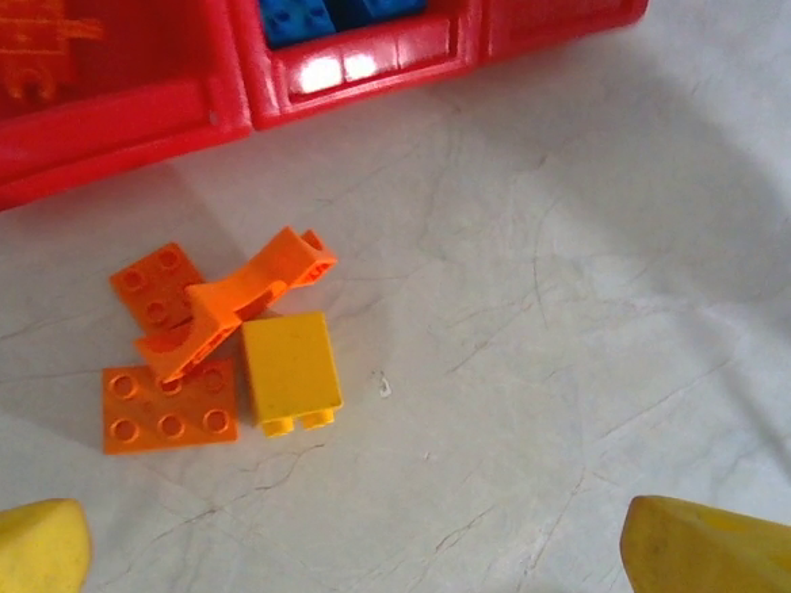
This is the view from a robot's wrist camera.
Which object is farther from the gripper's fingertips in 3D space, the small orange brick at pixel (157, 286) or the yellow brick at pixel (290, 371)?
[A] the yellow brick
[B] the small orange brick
B
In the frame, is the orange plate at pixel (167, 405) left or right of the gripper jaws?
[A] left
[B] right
A
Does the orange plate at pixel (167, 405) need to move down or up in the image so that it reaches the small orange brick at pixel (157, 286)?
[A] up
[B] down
A
